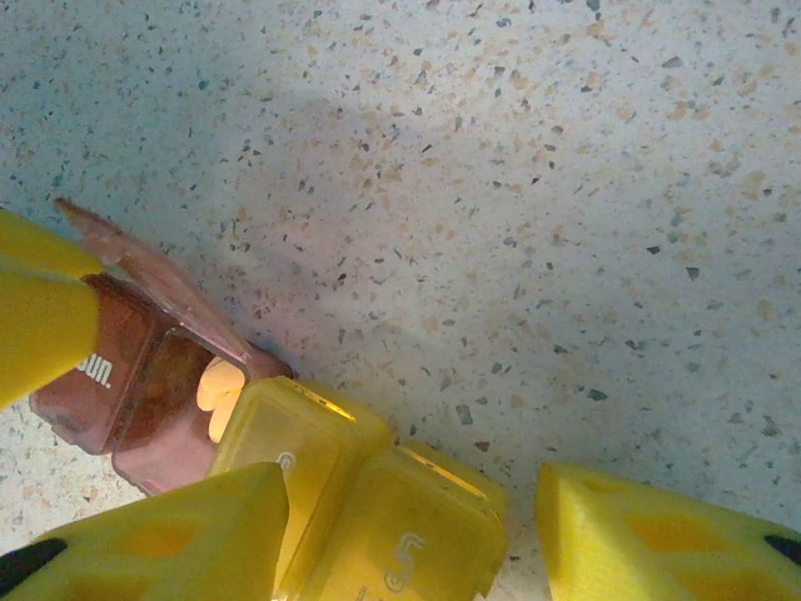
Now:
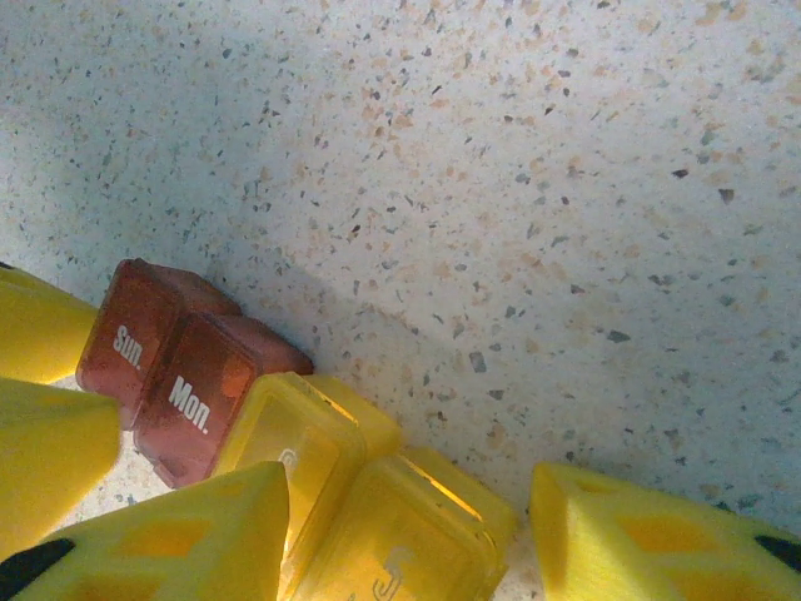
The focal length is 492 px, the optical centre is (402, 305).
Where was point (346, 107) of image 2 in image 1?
[333, 154]
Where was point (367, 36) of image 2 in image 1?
[356, 88]
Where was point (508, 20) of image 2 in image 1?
[498, 91]
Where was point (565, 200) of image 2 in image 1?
[549, 266]
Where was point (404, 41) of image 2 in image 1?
[395, 98]
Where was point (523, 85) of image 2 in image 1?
[511, 154]
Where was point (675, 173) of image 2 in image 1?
[649, 249]
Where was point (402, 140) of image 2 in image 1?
[391, 194]
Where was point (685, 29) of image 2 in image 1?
[657, 121]
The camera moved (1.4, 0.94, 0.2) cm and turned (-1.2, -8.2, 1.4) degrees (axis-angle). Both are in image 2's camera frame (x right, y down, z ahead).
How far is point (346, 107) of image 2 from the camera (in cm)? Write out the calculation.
Match in image 1: (333, 154)
Lens distortion: small
With the camera's turn undone = (333, 154) rotated by (1.2, 8.2, -1.4) degrees = (400, 145)
Shift in x = 400 − 346 = 54 px
Pixels from centre = 400 − 402 = -2 px
Depth = (focal length × move right − pixels from centre × move ahead) / shift = (492 × 1.4 − (-2) × 0.2) / 54 = (688.8 − (-0.4)) / 54 = 689.2 / 54 = 12.8 cm
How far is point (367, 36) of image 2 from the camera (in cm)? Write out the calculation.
Match in image 1: (356, 88)
Lens distortion: small
With the camera's turn undone = (356, 88) rotated by (1.2, 8.2, -1.4) degrees = (421, 77)
Shift in x = 421 − 367 = 54 px
Pixels from centre = 421 − 402 = 19 px
Depth = (focal length × move right − pixels from centre × move ahead) / shift = (492 × 1.4 − 19 × 0.2) / 54 = (688.8 − 3.8) / 54 = 685 / 54 = 12.7 cm
